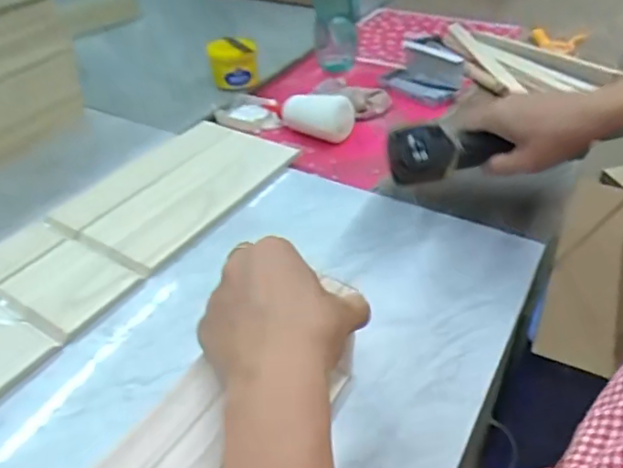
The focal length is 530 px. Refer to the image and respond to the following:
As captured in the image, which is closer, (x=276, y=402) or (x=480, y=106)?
(x=276, y=402)

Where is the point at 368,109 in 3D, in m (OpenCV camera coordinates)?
(0.088, -0.192, 0.813)

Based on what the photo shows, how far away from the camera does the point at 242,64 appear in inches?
32.90

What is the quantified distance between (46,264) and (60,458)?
0.738ft

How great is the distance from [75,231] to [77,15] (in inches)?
28.26

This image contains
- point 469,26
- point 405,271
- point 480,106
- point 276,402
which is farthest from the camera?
point 469,26

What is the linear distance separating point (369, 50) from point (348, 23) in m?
0.074

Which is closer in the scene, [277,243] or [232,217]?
[277,243]

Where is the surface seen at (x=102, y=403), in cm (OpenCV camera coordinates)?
(-16.8, 13.7, 42.6)

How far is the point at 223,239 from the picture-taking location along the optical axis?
0.557 metres

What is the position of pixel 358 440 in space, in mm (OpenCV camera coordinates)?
(35, 154, 395)

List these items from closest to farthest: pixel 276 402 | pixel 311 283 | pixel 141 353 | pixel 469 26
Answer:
pixel 276 402 → pixel 311 283 → pixel 141 353 → pixel 469 26

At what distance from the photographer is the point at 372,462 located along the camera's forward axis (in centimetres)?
38.1

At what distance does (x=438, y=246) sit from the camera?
1.830ft

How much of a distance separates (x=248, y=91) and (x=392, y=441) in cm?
65.1

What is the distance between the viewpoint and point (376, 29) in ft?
3.622

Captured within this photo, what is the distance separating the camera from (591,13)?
1362 millimetres

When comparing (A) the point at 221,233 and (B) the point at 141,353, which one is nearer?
(B) the point at 141,353

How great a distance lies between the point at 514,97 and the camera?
835 mm

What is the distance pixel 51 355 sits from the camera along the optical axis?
0.459m

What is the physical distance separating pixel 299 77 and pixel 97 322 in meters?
0.587

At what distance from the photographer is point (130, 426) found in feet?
1.357

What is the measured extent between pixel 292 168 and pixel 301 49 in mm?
826
